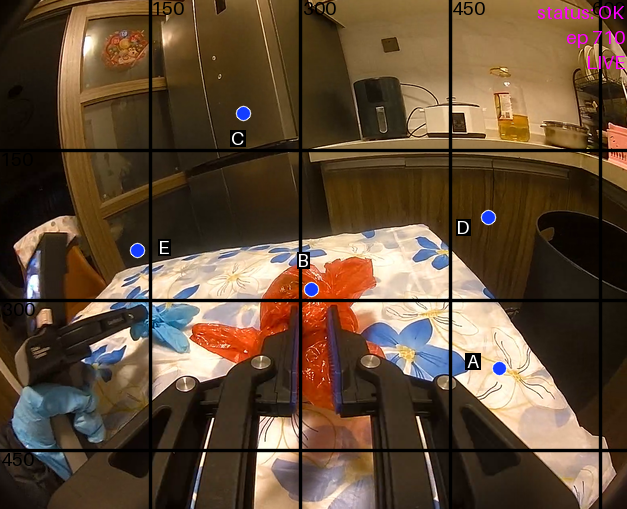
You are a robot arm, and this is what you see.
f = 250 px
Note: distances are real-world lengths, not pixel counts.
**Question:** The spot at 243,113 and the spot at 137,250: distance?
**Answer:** 840 mm

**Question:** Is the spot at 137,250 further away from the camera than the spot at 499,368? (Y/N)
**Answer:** Y

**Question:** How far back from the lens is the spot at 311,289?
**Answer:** 151 mm

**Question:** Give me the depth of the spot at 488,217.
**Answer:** 640 mm

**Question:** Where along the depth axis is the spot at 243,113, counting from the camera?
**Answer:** 769 mm

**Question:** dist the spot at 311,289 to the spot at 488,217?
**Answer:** 756 mm

